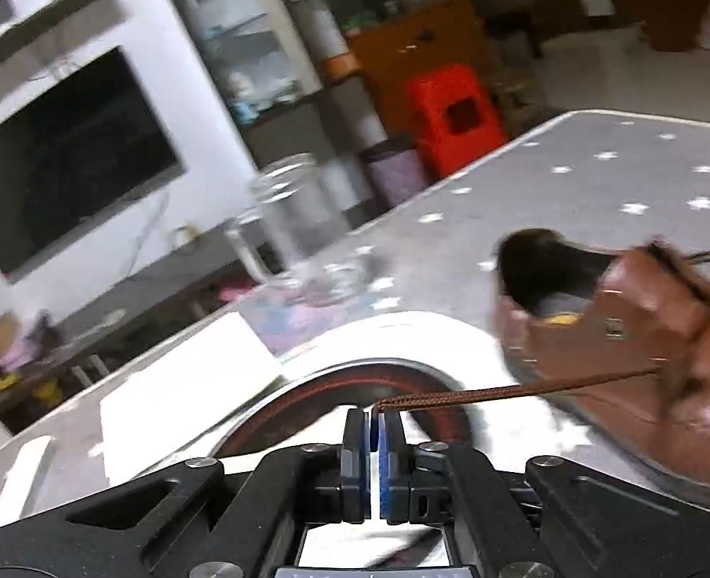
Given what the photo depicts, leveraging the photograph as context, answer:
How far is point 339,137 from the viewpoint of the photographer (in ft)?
7.561

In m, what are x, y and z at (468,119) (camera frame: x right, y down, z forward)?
(0.508, -0.766, 2.265)

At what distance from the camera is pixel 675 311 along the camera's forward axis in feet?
0.697

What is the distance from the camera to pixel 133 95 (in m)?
2.069

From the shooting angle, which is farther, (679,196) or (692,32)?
(692,32)

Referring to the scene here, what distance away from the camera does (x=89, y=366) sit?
195.2 centimetres

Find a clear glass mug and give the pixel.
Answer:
[303, 234]

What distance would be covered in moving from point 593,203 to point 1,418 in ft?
7.536

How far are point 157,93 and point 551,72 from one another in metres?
2.823

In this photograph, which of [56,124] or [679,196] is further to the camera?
[56,124]

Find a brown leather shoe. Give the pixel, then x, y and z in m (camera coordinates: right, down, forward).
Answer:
(692, 375), at (0.155, 0.039, 0.205)

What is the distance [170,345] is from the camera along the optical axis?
62.1 centimetres

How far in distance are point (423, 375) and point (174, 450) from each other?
22.8cm

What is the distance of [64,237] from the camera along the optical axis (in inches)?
85.53

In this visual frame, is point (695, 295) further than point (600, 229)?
No

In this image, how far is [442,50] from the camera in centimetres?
239.4

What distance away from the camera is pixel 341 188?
97.90 inches

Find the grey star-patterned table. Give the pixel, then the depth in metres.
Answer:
[620, 177], 0.502 metres

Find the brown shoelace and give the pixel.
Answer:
(515, 393)

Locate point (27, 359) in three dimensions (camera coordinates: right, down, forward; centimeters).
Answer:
(-145.2, 30.3, 199.6)

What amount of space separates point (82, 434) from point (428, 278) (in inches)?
16.49
